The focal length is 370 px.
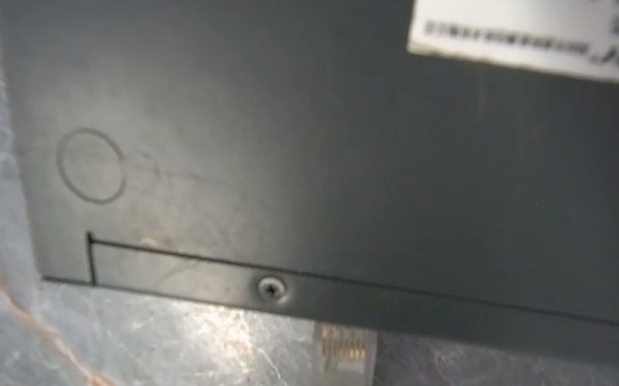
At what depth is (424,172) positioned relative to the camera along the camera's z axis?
54mm

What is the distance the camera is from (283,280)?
0.061 meters

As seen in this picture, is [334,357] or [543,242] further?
[334,357]

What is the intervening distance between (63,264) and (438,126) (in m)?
0.065

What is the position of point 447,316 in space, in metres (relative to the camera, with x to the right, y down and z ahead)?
(0.023, 0.019, 0.059)

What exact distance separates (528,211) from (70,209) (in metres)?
0.072

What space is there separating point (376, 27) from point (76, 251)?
0.192 feet

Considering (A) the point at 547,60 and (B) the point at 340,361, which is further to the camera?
(B) the point at 340,361

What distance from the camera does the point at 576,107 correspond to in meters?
0.049

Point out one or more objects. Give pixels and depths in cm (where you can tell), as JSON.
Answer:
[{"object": "switch", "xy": [313, 117]}, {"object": "screw", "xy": [272, 288], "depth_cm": 6.2}]

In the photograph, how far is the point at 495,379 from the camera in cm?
8.7

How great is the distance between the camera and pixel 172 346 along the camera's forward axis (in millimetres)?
98

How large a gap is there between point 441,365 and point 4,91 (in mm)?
117

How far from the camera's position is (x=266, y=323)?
0.092 metres

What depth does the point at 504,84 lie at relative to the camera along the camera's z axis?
1.96 inches

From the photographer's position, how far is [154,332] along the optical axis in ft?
0.322

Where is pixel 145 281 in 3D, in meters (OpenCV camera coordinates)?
(-0.028, 0.015, 0.065)

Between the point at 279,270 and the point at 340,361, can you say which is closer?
the point at 279,270
